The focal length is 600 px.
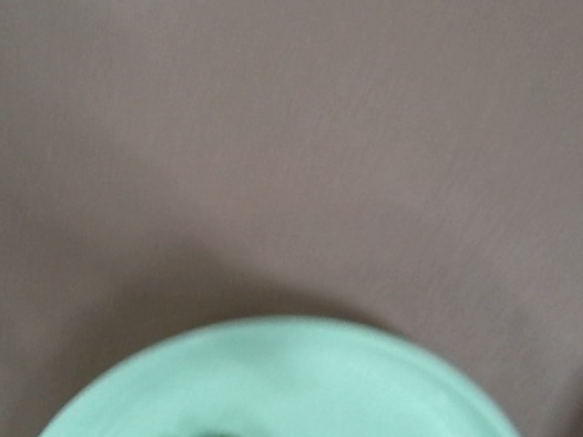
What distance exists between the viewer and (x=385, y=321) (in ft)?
0.72

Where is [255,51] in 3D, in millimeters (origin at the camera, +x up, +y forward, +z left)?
(56, 207, 12)

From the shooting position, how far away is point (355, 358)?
0.21 meters

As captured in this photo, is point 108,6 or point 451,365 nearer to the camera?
point 108,6

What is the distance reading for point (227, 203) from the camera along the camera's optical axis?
8.30 inches

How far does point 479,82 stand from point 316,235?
0.08 meters

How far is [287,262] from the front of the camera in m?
0.21

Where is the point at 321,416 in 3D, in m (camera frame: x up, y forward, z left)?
(-0.074, 0.217, -0.011)

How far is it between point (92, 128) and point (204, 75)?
42 millimetres

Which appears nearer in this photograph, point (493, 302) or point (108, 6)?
point (108, 6)

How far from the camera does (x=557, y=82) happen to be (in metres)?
0.22

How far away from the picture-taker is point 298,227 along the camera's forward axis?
0.701 ft

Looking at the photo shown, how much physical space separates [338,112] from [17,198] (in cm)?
11.4

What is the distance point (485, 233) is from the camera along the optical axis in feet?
0.72

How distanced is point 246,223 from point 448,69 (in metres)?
0.09

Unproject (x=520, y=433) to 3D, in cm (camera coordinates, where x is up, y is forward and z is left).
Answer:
(-8.5, 22.8, -9.1)

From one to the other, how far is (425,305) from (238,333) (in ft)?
0.24

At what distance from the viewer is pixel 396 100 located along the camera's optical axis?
0.696 feet

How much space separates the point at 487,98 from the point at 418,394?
10.9 centimetres

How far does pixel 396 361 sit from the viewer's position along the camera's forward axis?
0.659ft
